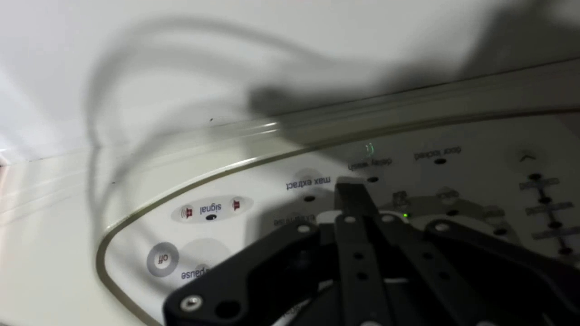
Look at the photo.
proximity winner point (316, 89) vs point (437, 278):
Point (437, 278).
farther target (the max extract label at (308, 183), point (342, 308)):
The max extract label at (308, 183).
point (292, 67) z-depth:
0.19 m.
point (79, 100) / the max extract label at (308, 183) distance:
0.14 m.
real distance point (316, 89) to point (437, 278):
0.13 m.
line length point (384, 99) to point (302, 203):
0.08 m.
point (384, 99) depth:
0.20 m.
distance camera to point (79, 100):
0.20 m.
